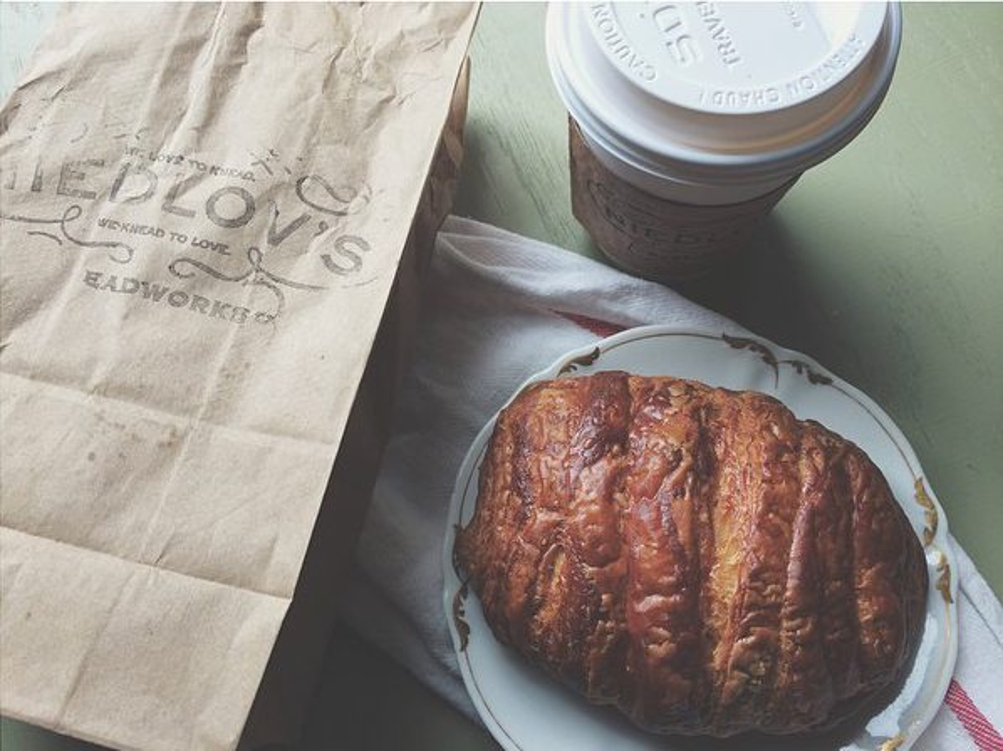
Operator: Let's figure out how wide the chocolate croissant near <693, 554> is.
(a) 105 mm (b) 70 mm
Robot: a
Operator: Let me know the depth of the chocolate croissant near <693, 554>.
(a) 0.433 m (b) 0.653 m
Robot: a
